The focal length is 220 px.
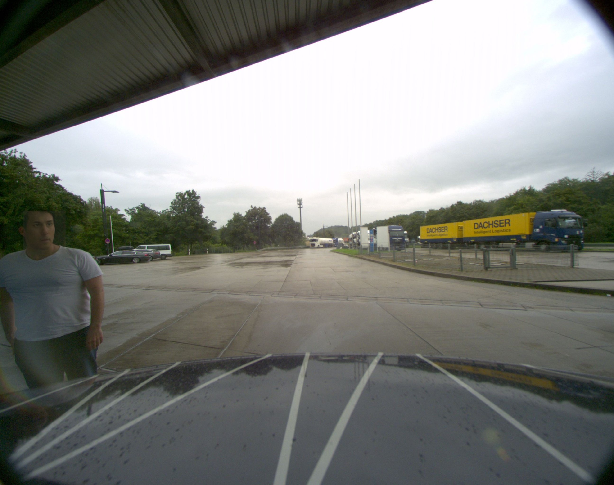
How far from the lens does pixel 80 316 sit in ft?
5.24

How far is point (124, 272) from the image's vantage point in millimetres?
14587

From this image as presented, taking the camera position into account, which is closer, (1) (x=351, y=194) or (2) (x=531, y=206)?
(1) (x=351, y=194)

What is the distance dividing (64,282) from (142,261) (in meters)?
26.4

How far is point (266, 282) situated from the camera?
917cm

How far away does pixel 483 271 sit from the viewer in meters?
9.20

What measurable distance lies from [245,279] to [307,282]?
319cm

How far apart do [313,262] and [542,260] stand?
1345 cm

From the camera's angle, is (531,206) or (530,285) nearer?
(530,285)

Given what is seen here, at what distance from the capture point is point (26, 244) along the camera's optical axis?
4.77 feet

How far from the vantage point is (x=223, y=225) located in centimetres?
5860

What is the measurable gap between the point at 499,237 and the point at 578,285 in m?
22.9

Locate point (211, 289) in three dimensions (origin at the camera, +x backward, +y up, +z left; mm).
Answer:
(-8143, -1675, 3654)

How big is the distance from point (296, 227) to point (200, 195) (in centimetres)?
3230

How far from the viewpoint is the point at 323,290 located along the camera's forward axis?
7473 mm

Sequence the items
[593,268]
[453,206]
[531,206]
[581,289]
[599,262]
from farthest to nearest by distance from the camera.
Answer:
[453,206] → [531,206] → [599,262] → [593,268] → [581,289]

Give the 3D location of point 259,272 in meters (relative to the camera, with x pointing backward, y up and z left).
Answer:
(-12.56, -1.62, 2.82)

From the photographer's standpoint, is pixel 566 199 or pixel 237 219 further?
pixel 237 219

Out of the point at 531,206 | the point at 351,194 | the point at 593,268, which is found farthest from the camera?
the point at 531,206

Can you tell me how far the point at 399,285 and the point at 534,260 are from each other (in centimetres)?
589

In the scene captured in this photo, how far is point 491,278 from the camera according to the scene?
7.89 m

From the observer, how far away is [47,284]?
1538mm

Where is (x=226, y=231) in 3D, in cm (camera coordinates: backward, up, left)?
(-5741, 363, 2182)
